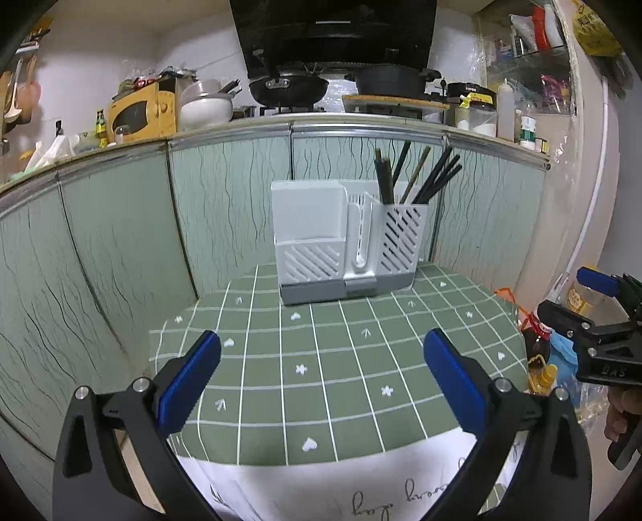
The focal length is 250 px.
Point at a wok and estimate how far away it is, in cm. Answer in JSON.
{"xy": [287, 86], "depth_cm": 70.6}
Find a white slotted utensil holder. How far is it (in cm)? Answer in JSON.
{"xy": [345, 241], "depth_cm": 36.0}
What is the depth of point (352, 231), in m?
0.363
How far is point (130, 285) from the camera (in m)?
0.580
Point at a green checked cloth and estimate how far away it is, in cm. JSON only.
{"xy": [321, 373], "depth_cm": 28.2}
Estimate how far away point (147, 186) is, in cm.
61.6
